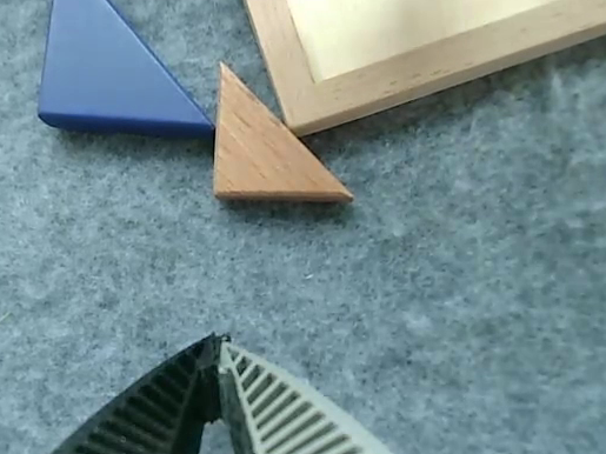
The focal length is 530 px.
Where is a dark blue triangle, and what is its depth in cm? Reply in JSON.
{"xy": [113, 74], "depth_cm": 13.7}
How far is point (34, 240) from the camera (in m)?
0.145
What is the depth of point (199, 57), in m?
0.144
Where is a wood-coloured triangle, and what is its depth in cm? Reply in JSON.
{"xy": [259, 151], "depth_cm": 13.0}
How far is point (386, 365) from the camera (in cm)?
13.0
